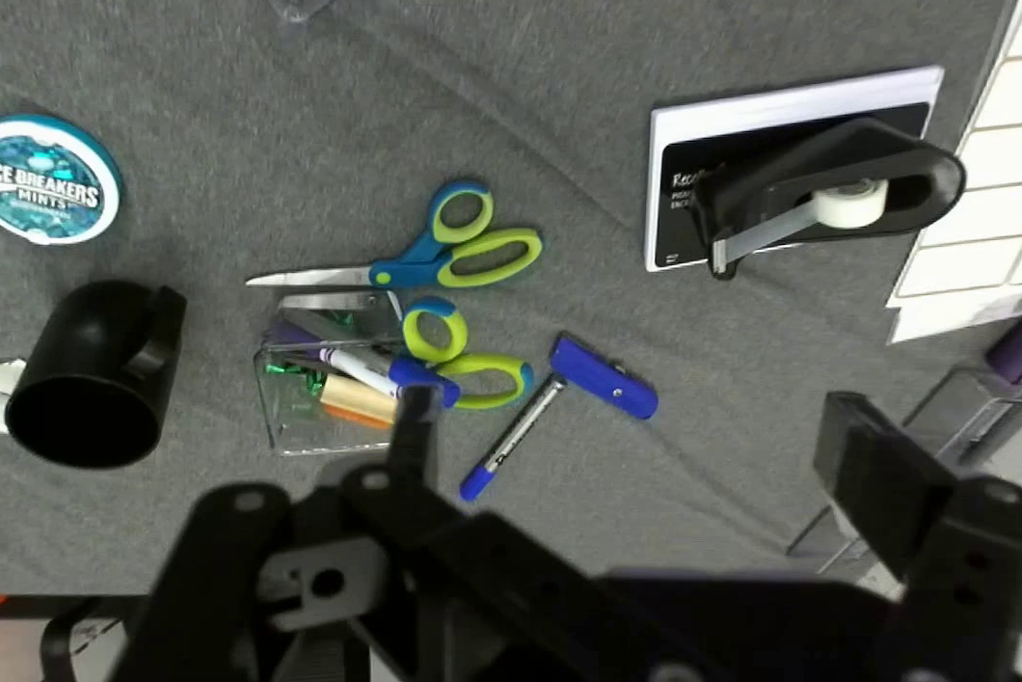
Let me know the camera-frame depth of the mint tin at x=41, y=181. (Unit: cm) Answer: ~41.6 centimeters
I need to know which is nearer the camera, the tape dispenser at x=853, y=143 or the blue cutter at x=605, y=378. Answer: The tape dispenser
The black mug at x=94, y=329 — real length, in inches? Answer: ~4.8 inches
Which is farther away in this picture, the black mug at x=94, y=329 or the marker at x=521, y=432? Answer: The marker
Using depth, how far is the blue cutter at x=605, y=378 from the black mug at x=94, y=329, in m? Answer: ~0.377 meters
